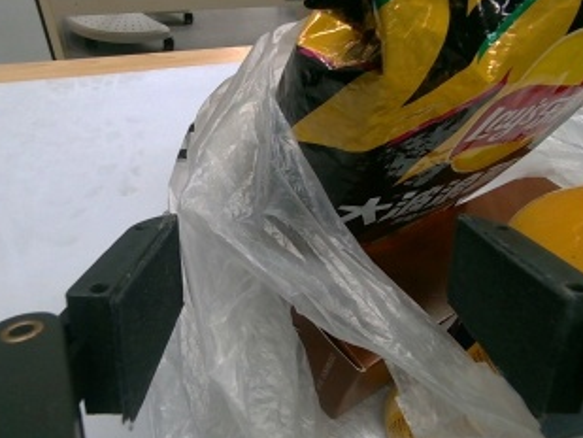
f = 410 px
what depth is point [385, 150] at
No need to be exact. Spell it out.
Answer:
One hundred twenty-three millimetres.
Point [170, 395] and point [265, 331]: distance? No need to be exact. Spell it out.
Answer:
Fifty-five millimetres.
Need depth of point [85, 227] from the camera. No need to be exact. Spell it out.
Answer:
Two hundred fifty-five millimetres.
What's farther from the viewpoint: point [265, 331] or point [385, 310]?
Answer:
Point [265, 331].
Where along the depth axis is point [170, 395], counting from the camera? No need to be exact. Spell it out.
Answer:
One hundred eighty-one millimetres.
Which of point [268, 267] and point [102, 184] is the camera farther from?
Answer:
Point [102, 184].
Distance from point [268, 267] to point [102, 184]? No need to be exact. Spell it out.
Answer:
Two hundred four millimetres.
